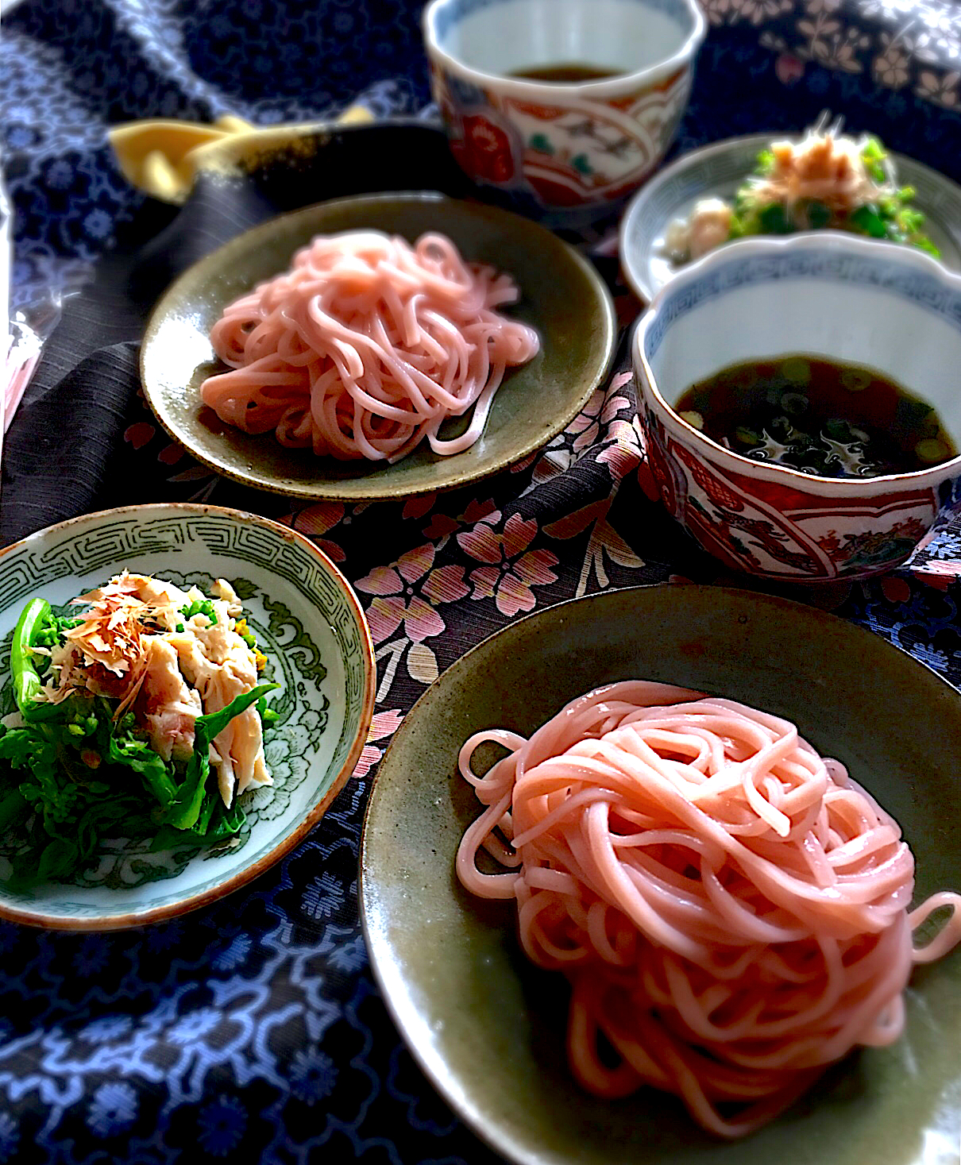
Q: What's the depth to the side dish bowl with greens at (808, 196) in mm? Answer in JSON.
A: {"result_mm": 639}
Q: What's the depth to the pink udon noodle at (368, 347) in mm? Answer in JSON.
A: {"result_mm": 602}
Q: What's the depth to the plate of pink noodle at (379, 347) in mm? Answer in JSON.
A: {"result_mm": 603}
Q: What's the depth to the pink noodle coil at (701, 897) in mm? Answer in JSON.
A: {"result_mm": 449}
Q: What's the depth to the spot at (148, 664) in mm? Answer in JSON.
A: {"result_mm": 496}
